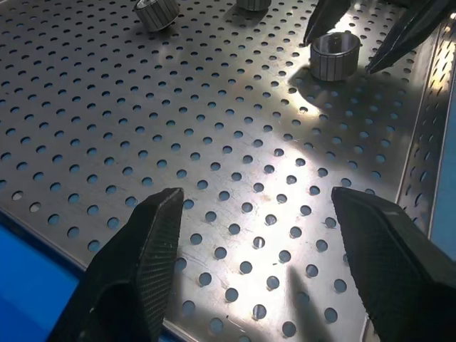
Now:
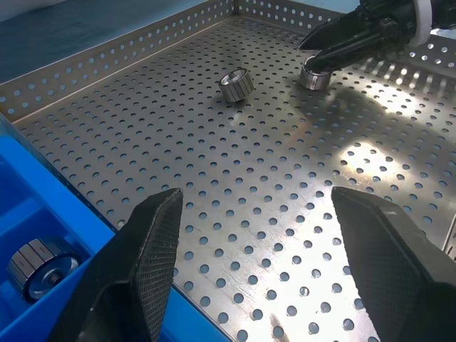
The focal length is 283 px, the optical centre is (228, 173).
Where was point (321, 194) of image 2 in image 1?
[271, 129]
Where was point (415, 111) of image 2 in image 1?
[365, 29]
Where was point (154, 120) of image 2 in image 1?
[56, 61]
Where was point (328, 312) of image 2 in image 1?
[290, 262]
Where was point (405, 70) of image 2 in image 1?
out of view
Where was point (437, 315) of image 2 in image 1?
on the gripper
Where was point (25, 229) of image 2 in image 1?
out of view
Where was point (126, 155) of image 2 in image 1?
[19, 109]
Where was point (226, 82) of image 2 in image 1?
[142, 5]
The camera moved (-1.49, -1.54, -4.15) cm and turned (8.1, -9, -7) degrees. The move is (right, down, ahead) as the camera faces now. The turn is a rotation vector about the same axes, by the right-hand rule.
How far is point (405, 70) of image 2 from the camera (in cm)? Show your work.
In image 1: out of view, so can't triangulate
Depth ≈ 34.8 cm
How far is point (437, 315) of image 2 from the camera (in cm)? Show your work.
In image 1: it moves with the camera, so can't triangulate
Depth ≈ 5.7 cm
